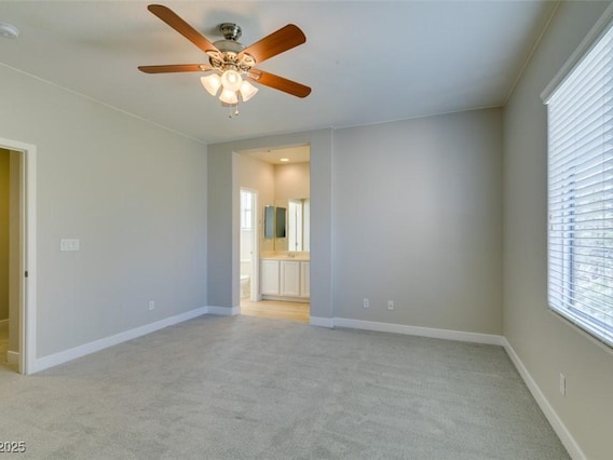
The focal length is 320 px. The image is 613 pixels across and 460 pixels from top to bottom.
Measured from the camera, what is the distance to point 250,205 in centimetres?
638

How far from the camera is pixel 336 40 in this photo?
8.00ft

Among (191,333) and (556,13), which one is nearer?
(556,13)

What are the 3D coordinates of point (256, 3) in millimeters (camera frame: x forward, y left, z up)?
(2053, 319, 1445)

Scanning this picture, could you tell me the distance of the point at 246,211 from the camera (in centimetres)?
687

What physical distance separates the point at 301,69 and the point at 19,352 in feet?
12.1

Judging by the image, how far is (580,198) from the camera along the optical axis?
74.3 inches

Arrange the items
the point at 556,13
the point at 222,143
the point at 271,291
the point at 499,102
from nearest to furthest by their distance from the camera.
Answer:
1. the point at 556,13
2. the point at 499,102
3. the point at 222,143
4. the point at 271,291

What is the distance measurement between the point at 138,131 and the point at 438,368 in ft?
14.6

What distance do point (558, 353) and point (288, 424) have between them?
1.85 metres

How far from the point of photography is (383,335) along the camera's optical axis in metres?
4.12

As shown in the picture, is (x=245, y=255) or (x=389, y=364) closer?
(x=389, y=364)

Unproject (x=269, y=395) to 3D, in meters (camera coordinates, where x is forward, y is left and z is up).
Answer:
(2.59, 0.30, -1.34)

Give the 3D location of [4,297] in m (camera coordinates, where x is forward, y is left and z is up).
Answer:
(4.52, 4.21, -0.94)

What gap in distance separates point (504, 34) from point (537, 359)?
248 centimetres

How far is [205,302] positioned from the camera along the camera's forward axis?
17.4 feet

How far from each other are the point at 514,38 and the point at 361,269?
296 centimetres

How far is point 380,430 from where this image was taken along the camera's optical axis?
2143 mm

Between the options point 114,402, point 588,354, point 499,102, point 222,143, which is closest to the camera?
point 588,354

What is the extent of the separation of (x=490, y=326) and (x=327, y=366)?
2.09m

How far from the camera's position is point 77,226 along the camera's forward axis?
11.3ft

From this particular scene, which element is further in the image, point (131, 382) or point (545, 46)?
point (131, 382)

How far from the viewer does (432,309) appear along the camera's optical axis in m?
4.05
